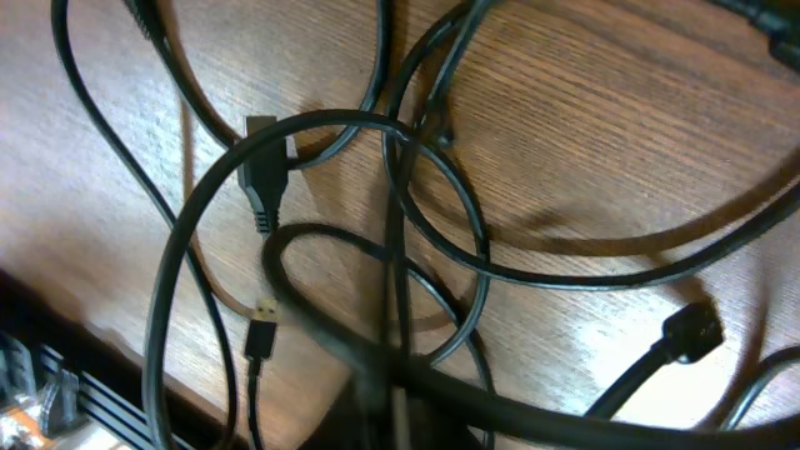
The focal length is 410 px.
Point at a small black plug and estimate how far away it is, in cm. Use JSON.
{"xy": [693, 325], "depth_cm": 14.4}
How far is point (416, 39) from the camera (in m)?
0.15
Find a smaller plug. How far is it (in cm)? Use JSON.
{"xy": [263, 174], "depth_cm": 17.2}
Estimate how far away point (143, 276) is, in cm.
26.6
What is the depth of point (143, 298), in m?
0.28
